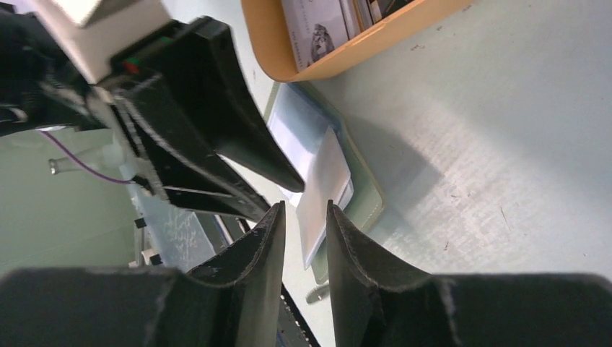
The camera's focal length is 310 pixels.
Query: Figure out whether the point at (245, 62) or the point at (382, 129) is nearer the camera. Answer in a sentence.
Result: For the point at (382, 129) versus the point at (245, 62), closer to the camera is the point at (382, 129).
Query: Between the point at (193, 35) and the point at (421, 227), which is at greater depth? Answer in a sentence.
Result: Measured from the camera, the farther of the point at (193, 35) and the point at (421, 227) is the point at (421, 227).
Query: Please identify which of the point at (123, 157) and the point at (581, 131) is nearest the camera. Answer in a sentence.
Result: Depth-wise, of the point at (123, 157) and the point at (581, 131), the nearer is the point at (581, 131).
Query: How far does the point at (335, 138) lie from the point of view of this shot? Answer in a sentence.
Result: The point at (335, 138) has a depth from the camera of 22.4 centimeters.
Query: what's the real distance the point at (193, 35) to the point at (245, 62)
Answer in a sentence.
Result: The straight-line distance between the point at (193, 35) and the point at (245, 62) is 14.4 centimeters.
